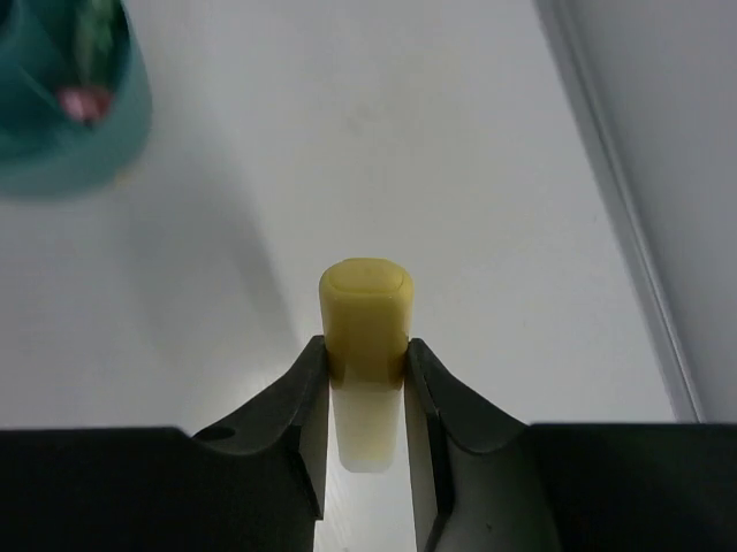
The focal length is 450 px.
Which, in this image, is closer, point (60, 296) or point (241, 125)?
point (60, 296)

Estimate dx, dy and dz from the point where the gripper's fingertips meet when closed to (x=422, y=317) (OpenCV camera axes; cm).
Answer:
(4.2, 1.0, 24.3)

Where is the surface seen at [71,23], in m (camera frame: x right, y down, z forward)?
(-0.171, -0.145, 0.252)

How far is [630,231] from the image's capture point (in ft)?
1.602

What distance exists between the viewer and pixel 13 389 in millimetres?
295

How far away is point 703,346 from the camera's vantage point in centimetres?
51.0

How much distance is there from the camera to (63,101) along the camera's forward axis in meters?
0.246

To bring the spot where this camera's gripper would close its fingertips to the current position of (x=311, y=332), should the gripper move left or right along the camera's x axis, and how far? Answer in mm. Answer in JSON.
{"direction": "left", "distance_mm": 49}

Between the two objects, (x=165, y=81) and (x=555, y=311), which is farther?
(x=555, y=311)

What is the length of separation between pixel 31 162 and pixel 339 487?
304mm

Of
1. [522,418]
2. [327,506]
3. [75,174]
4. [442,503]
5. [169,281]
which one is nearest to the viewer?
[442,503]

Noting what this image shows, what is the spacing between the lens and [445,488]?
65mm

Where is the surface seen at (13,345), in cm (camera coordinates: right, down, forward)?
(-24.1, 4.2, 29.6)

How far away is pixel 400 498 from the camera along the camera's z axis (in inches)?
14.77

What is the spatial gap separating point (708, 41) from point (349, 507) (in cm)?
51.0

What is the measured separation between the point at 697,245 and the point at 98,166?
1.819 feet

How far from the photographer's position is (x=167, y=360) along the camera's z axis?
0.325m

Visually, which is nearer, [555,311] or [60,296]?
[60,296]

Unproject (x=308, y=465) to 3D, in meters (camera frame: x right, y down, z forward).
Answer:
(-0.013, 0.034, 0.084)

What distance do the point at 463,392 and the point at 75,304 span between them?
1.019ft

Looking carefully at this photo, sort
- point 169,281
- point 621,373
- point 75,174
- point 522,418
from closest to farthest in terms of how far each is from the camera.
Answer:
point 75,174 → point 169,281 → point 522,418 → point 621,373

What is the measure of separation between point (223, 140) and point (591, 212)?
356mm

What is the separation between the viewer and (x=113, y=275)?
0.317m

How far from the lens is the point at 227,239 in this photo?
0.343 meters

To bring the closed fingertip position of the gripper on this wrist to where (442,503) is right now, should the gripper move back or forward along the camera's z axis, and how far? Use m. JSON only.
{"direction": "back", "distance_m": 0.079}

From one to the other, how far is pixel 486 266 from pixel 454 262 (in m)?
0.033

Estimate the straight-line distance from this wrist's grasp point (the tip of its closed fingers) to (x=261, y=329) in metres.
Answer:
0.217
